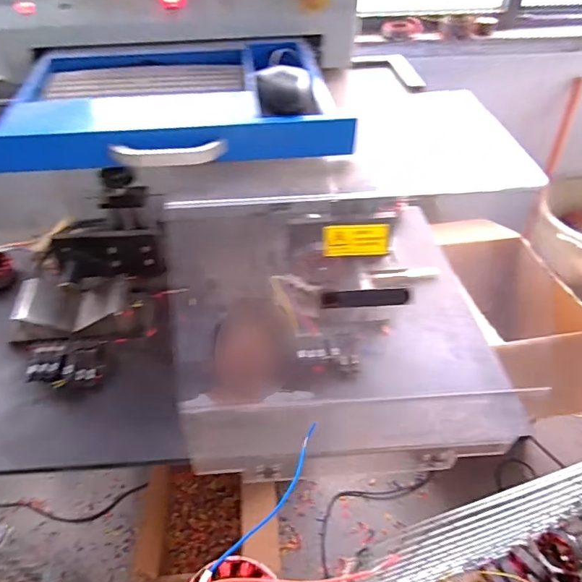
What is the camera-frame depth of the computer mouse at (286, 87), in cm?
60.7
